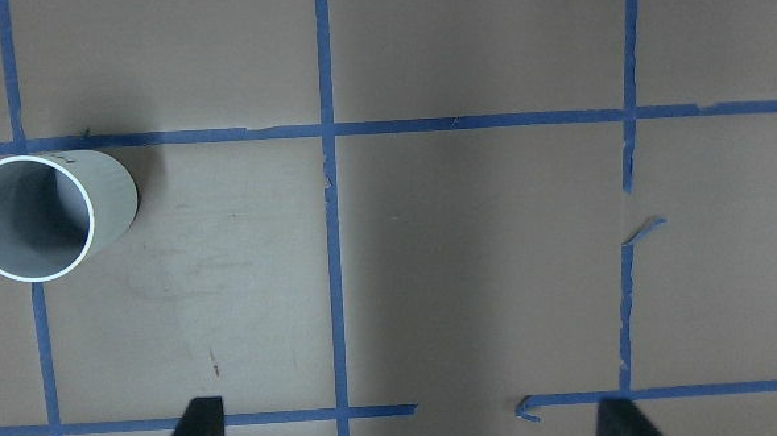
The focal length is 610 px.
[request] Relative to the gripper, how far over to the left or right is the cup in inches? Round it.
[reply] 10 in left.
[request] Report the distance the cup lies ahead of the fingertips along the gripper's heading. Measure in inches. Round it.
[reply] 12 in.
